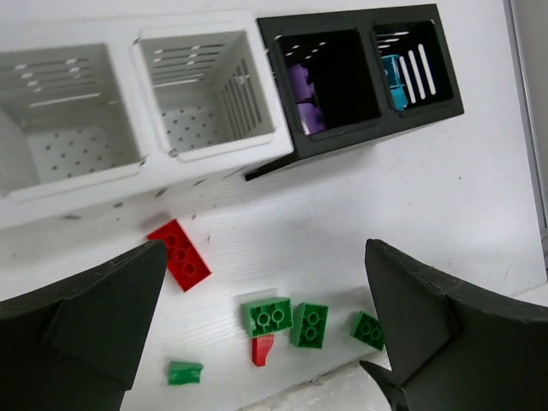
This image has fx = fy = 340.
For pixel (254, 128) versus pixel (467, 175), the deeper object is pixel (467, 175).
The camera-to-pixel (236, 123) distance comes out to 30.2 cm.
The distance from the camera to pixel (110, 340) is 10.2 cm.
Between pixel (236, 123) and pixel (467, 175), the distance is 38.0 cm.
